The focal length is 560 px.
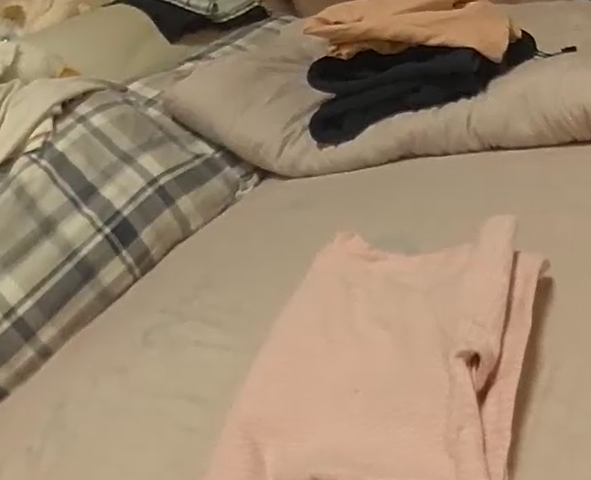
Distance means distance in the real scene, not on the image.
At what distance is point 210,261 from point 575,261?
1.450 ft

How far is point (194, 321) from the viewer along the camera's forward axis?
563mm

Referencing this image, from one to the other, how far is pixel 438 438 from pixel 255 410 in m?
0.120

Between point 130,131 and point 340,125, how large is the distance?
315mm

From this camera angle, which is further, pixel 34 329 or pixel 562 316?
pixel 34 329

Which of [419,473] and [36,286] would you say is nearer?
[419,473]

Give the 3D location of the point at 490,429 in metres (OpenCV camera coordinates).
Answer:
(0.094, 0.089, 0.252)

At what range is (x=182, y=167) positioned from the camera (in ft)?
2.742

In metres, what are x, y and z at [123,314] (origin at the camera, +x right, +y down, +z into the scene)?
(-0.211, 0.083, 0.672)

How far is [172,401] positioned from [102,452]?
0.237ft

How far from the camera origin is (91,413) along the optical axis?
18.97 inches

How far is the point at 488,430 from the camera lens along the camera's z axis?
25.2cm

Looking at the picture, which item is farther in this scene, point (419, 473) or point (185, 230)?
point (185, 230)

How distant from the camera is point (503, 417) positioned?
25.5 centimetres

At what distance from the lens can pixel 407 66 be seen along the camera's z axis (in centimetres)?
69.3

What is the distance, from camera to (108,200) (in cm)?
74.5

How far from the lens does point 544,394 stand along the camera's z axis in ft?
0.944

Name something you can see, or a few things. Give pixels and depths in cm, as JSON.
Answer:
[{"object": "pink striped garment", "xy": [388, 390], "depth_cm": 30.8}]
